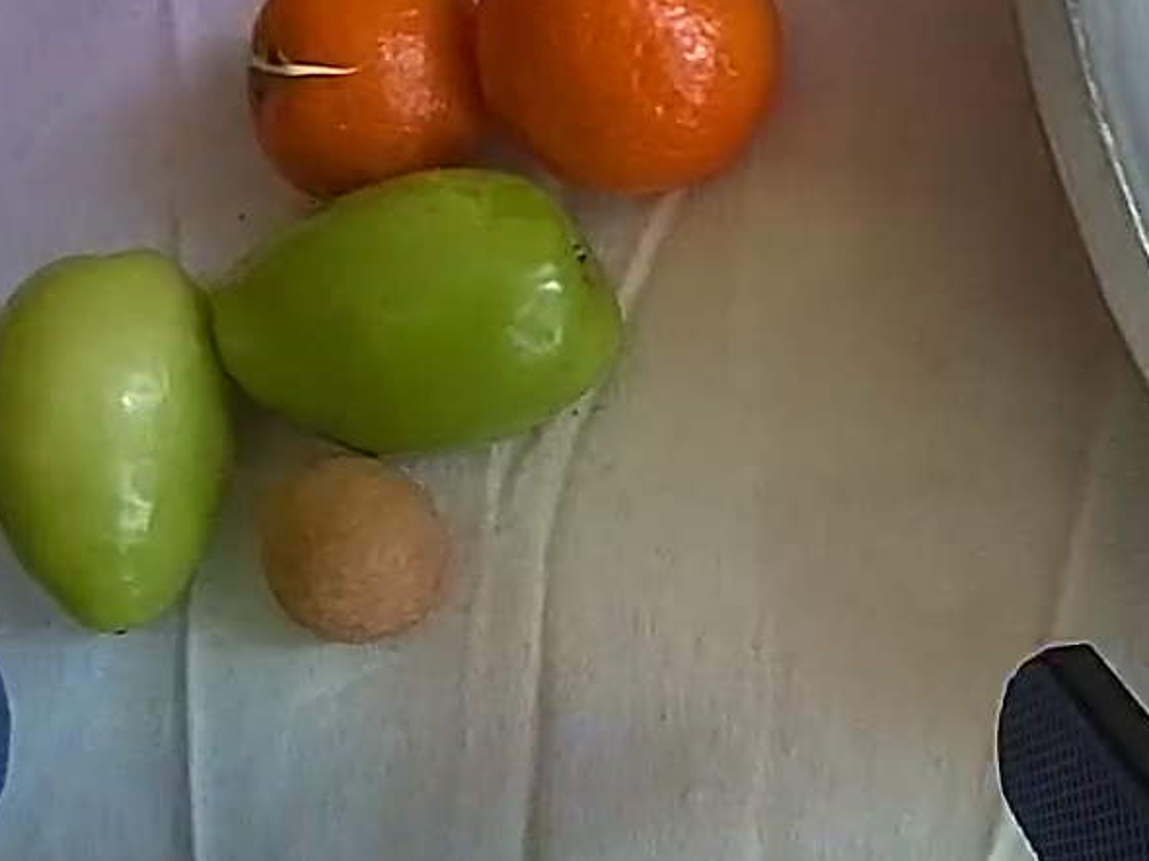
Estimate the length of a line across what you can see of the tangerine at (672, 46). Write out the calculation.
True span ≈ 3.9 cm
Opposite edges: (480, 46), (781, 46)
Span in the image = 781 − 480 = 301 px
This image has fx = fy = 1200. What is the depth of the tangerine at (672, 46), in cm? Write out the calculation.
Distance from the camera = focal length × true span / span in the image = 1200 × 3.9 / 301 = 15.5 cm
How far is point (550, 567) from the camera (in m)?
0.155
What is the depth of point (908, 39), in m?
0.159
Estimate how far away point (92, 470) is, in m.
0.151
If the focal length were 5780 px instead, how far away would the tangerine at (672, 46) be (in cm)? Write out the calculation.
Distance from the camera = focal length × true span / span in the image = 5780 × 3.9 / 301 = 74.9 cm
